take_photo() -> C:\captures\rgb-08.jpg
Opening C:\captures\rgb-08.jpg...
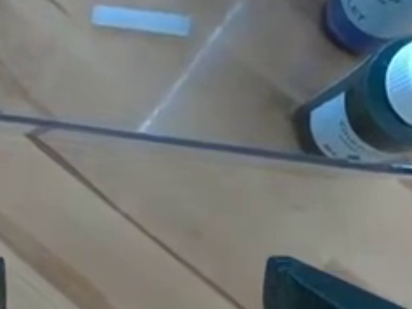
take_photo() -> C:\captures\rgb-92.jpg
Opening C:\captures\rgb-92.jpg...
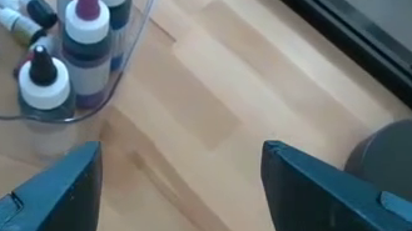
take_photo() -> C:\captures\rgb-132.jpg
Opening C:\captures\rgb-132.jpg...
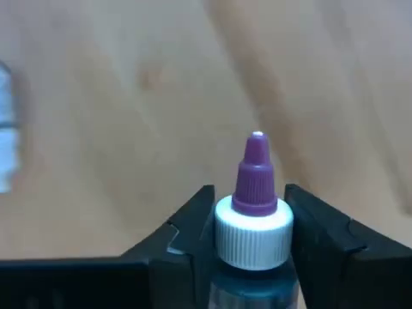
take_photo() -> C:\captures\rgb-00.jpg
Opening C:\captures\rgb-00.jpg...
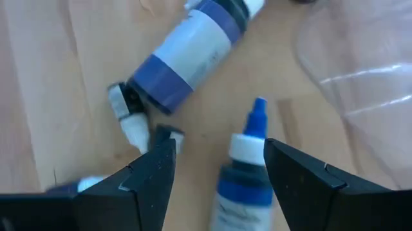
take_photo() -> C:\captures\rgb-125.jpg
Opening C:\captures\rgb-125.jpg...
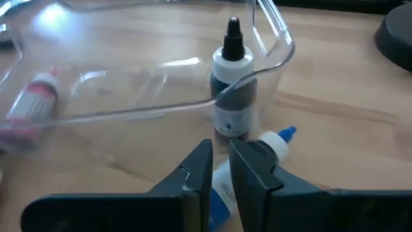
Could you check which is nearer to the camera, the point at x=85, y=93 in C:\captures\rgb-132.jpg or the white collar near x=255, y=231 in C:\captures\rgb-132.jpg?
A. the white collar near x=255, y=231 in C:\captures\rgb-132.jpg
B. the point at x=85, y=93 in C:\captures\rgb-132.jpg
A.
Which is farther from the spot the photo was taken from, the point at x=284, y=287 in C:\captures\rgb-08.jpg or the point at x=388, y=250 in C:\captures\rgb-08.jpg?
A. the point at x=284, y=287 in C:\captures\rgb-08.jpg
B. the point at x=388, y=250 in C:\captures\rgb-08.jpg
B.
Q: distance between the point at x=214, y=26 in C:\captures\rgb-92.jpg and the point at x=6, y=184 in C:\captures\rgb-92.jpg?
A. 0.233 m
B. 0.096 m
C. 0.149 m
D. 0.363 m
A.
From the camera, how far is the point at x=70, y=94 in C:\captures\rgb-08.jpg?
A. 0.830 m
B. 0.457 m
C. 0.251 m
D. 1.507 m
C.
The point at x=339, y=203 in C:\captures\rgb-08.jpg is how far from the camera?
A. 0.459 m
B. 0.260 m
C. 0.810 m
B.
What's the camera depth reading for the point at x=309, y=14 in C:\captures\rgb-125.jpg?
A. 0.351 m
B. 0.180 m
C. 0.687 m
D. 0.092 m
A.
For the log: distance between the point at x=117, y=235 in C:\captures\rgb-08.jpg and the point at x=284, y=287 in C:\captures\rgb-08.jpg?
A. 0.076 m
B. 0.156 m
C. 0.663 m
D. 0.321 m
B.
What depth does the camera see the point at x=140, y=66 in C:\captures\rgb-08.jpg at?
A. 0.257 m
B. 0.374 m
A.
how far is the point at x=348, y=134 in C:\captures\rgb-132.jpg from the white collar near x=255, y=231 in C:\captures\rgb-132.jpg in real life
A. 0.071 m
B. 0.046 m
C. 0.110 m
A.
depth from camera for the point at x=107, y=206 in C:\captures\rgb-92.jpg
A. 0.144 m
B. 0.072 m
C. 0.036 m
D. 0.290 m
D.
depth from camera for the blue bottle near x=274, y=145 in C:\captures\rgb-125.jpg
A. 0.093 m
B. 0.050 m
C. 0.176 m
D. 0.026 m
C.
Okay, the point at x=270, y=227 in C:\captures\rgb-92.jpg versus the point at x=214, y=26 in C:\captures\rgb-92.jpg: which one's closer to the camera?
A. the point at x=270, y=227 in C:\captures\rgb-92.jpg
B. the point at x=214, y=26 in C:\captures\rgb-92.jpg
A.
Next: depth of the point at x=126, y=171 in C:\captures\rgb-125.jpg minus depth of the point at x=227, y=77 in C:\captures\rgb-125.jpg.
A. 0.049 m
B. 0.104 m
A.
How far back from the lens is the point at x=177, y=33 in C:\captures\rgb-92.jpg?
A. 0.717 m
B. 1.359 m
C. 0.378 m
C.
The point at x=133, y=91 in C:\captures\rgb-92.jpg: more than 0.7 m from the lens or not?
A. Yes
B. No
B.
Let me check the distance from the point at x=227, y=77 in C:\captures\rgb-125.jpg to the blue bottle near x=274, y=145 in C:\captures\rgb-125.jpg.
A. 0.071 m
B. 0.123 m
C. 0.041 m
A.
